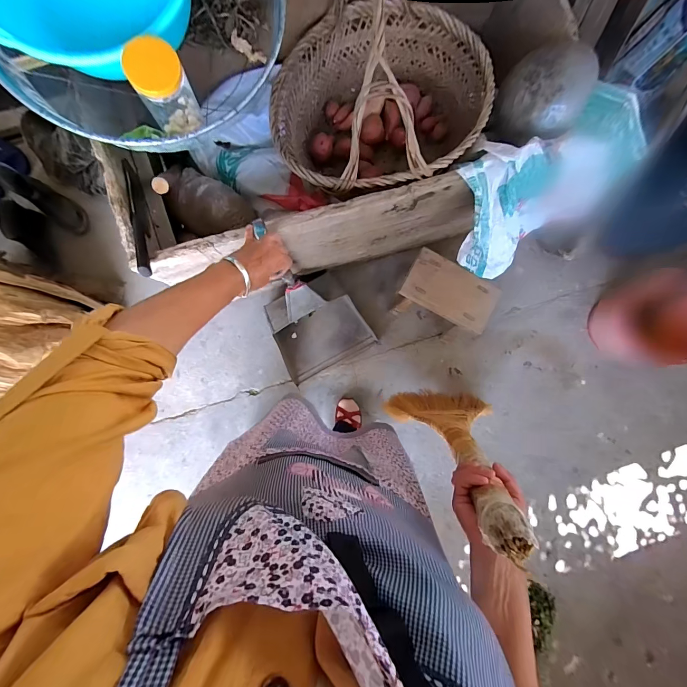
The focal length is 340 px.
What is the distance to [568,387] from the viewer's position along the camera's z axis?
1231 mm

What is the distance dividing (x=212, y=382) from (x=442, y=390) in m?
0.800

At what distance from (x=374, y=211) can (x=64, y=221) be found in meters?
1.093

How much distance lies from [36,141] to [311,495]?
152.0 centimetres

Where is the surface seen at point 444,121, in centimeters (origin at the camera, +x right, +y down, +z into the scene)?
(25.3, -55.5, 84.9)

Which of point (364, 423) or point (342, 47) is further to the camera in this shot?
point (364, 423)

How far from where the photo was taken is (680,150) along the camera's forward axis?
897 millimetres

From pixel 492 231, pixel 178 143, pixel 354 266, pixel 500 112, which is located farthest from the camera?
pixel 354 266

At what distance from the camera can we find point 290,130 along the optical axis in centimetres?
82.9

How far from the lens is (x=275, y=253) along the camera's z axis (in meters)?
0.477

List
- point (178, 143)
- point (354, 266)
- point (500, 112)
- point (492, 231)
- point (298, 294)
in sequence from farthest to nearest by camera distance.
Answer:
point (354, 266), point (298, 294), point (500, 112), point (492, 231), point (178, 143)

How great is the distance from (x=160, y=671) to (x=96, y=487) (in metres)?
0.112

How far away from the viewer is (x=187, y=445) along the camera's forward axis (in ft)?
3.886

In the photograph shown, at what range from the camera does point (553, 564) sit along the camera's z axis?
1.213 m

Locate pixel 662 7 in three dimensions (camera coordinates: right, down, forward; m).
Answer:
(0.925, -0.974, 0.984)

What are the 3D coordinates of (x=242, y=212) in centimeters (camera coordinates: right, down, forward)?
(-25.0, -32.5, 84.4)

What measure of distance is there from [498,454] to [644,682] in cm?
97.4

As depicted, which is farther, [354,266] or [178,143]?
[354,266]

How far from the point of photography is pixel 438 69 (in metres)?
0.823

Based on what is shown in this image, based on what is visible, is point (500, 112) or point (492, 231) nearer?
point (492, 231)

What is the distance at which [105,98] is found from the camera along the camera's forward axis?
26.95 inches

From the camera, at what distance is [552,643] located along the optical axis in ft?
3.846

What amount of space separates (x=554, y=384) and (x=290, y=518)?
4.140 ft
